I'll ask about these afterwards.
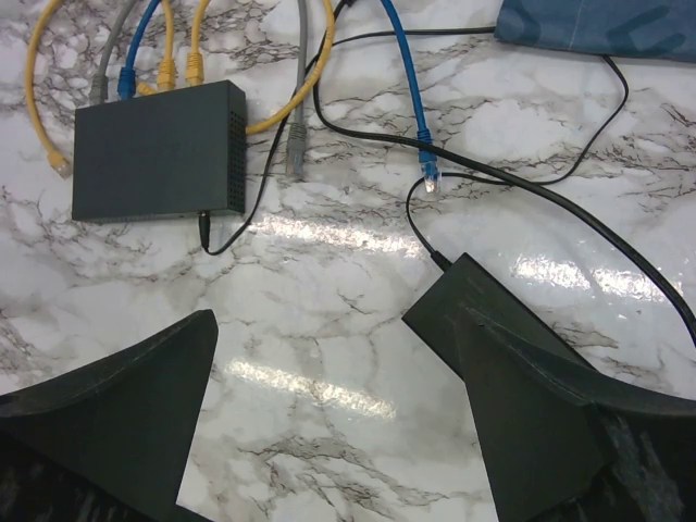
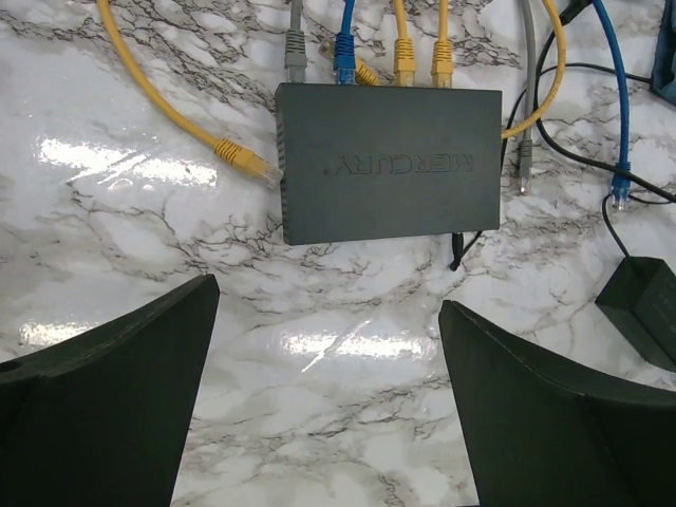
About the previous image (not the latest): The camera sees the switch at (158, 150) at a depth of 34 cm.
